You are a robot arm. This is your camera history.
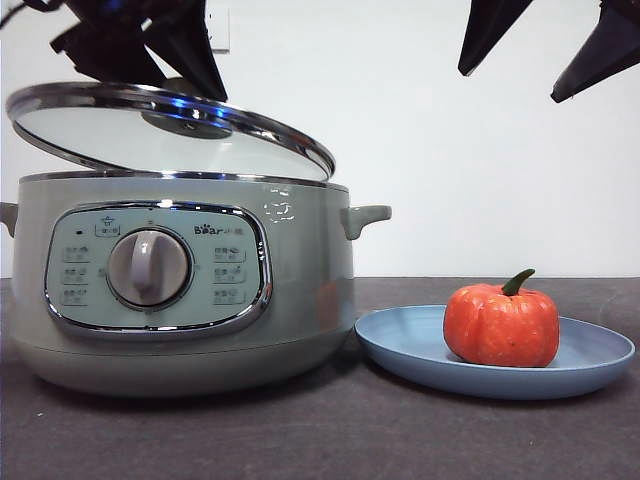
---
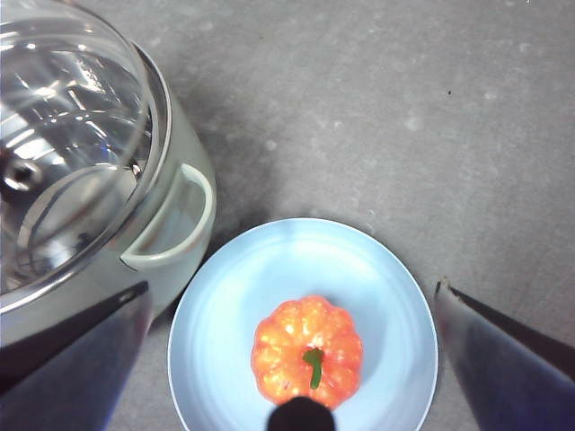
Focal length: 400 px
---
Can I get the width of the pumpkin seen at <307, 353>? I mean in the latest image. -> 7.4 centimeters.
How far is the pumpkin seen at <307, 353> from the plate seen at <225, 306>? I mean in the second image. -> 10.0 centimeters.
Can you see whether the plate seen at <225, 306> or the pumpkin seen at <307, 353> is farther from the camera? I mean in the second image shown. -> The plate.
